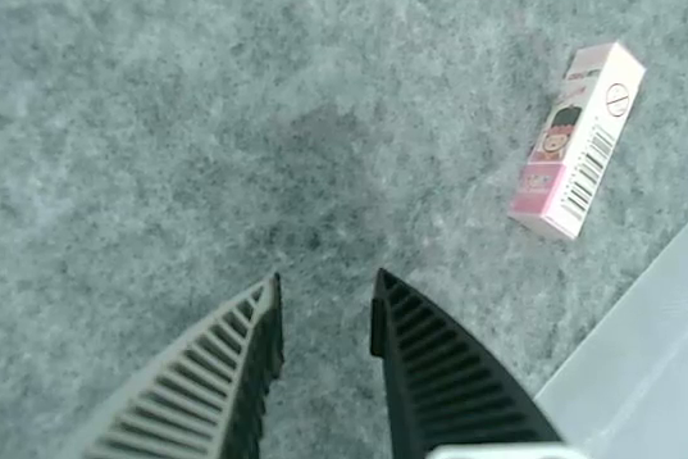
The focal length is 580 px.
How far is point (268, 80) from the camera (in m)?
0.164
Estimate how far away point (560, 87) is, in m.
0.217
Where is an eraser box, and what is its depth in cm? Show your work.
Pixel: (578, 140)
Edges: (544, 123), (613, 152)
Apparent size = √((613 - 544)² + (152 - 123)²) = 75 px
True size ≈ 2.6 cm
Depth = focal length · true size / apparent size = 580 · 2.6 / 75 = 20.1 cm
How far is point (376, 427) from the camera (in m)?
0.183
